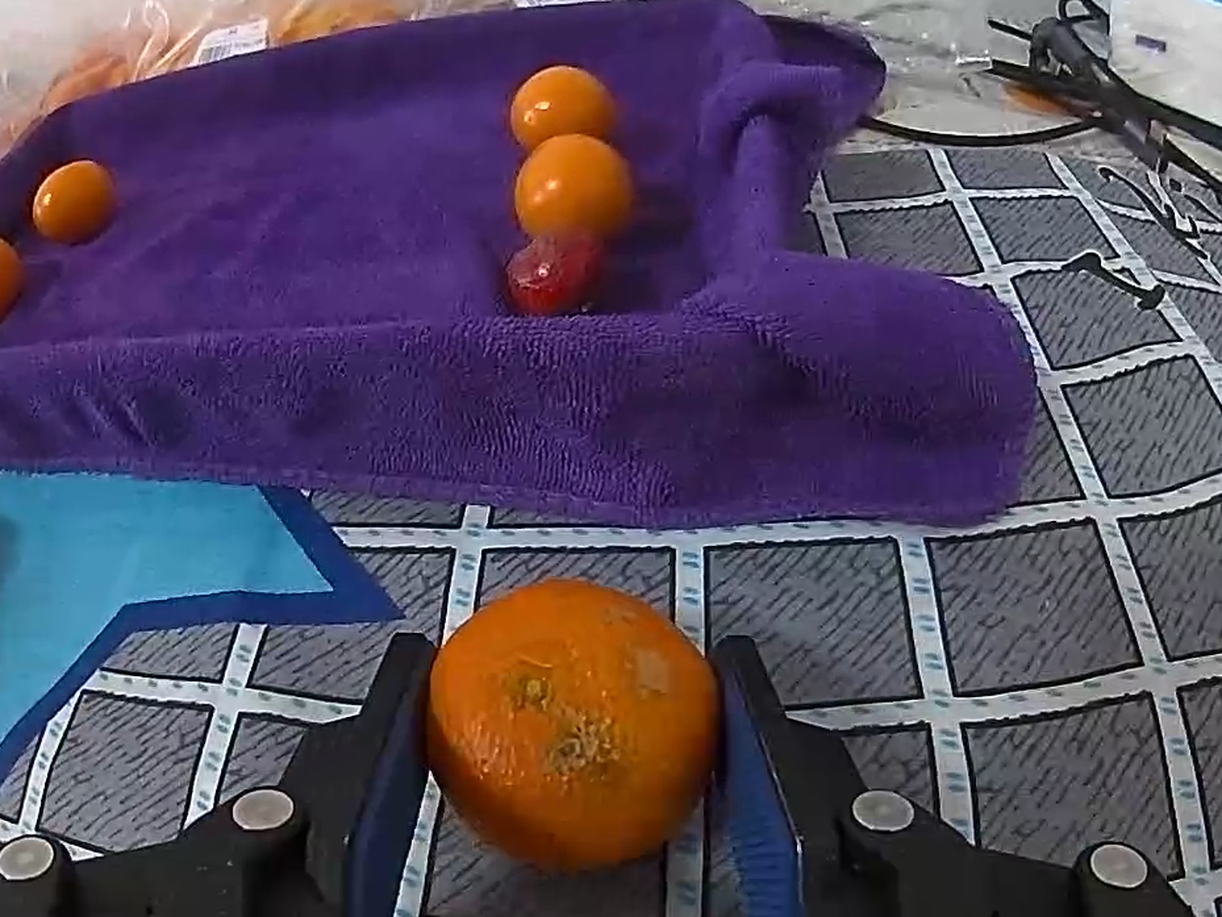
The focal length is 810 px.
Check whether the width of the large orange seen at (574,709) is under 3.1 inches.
Yes
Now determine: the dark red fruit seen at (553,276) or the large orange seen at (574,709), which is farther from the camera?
The dark red fruit
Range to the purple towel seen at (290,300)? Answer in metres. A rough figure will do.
About 0.22 metres
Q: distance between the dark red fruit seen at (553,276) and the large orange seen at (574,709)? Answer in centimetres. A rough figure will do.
About 11 centimetres
